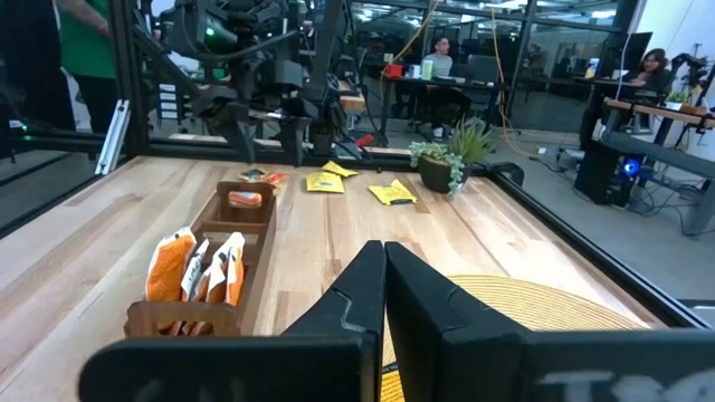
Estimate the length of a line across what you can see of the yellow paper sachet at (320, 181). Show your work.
Physical span ≈ 6.2 cm
Edges: (306, 181), (341, 182)
Span in pixels = √((341 − 306)² + (182 − 181)²) = 35 px
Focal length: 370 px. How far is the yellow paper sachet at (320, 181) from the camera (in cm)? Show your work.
Depth = focal length × physical span / span in pixels = 370 × 6.2 / 35 = 65.5 cm
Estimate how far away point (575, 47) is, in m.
4.242
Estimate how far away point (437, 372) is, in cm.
6.3
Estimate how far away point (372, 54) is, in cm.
429.8
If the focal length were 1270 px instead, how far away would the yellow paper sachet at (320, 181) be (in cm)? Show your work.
Depth = focal length × physical span / span in pixels = 1270 × 6.2 / 35 = 225.0 cm
